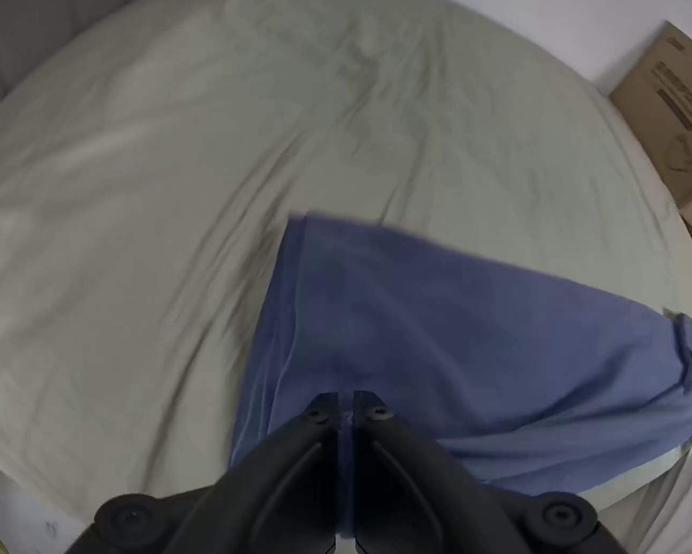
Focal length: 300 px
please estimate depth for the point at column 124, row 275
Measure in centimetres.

The depth of the point at column 124, row 275 is 13.2 centimetres.

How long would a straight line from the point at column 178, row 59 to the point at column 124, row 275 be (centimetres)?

The distance from the point at column 178, row 59 to the point at column 124, row 275 is 24.0 centimetres.

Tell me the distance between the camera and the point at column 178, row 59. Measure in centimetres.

The point at column 178, row 59 appears at a camera distance of 22.0 centimetres.

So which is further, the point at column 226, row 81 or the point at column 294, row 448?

Comparing the point at column 226, row 81 with the point at column 294, row 448, the object at greater depth is the point at column 226, row 81.

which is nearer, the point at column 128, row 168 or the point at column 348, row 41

Comparing how far the point at column 128, row 168 and the point at column 348, row 41 are from the camera, the nearer is the point at column 128, row 168.

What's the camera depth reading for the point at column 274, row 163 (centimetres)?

In camera coordinates, the point at column 274, row 163 has a depth of 18.7 centimetres.

